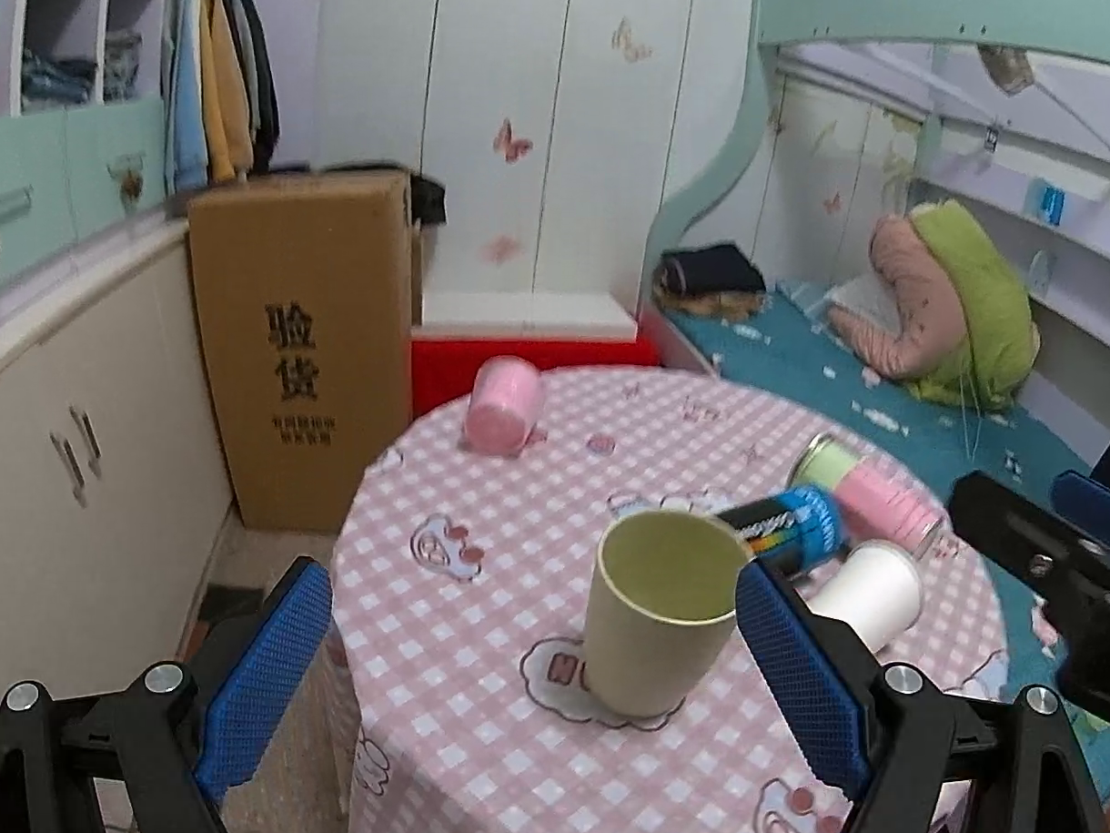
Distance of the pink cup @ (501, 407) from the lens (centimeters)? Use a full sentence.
From the viewpoint of this photo, the pink cup @ (501, 407) is 47.0cm away.
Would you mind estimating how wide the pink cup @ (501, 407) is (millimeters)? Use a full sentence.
The pink cup @ (501, 407) is roughly 65mm across.
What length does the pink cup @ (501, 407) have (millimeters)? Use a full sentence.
At its longest, the pink cup @ (501, 407) measures roughly 93mm.
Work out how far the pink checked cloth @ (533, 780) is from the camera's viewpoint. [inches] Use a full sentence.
The pink checked cloth @ (533, 780) is at a depth of 9.5in.
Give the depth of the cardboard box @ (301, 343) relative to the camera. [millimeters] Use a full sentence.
Relative to the camera, the cardboard box @ (301, 343) sits at a depth of 1083mm.
